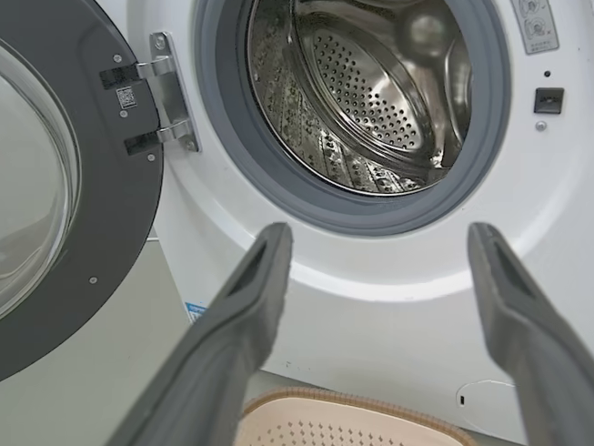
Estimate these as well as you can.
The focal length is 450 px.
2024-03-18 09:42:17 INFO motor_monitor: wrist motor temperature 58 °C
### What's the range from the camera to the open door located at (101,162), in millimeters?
511

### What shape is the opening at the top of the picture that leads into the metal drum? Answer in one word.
Round

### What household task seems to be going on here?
The gripper seems to be doing laundry, either loading or unloading a washer.

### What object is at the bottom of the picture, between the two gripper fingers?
A beige plastic basket

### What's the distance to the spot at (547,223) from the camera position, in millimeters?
391

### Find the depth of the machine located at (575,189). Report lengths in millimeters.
360

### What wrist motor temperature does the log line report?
The log line reports a wrist motor temperature of 58 °C.

